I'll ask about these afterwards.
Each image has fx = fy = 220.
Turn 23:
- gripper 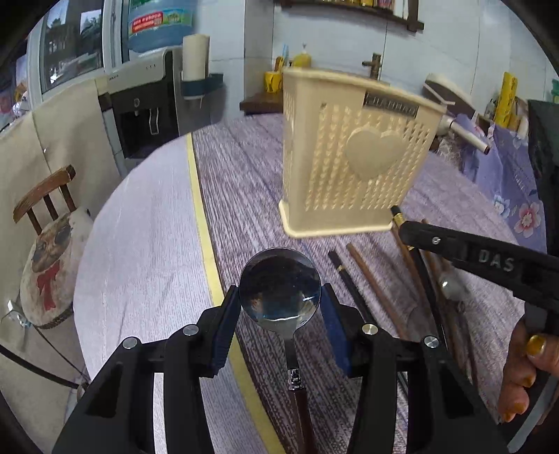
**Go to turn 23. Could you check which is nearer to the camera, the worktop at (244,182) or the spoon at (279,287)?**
spoon

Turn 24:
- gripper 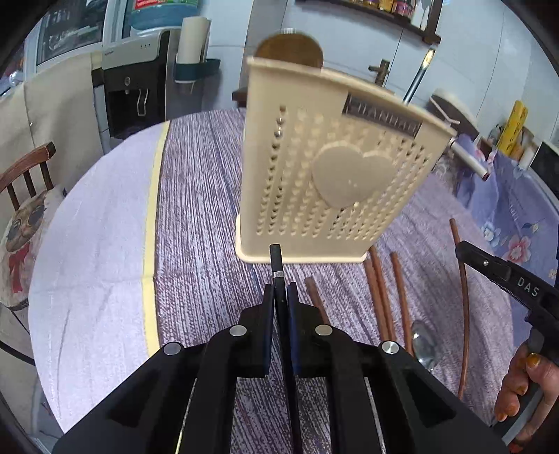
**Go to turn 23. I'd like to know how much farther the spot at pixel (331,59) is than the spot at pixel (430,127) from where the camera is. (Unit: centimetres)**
67.6

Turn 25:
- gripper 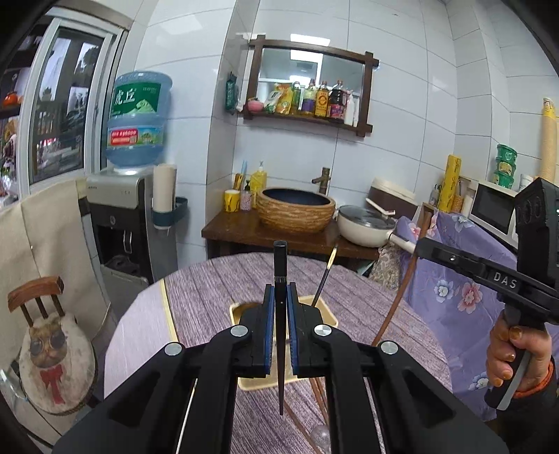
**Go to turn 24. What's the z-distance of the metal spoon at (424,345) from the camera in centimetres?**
15.1

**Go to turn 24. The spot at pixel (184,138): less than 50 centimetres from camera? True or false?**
True.

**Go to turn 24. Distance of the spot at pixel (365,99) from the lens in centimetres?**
8.4

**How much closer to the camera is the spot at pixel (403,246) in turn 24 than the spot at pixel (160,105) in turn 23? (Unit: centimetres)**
29.0

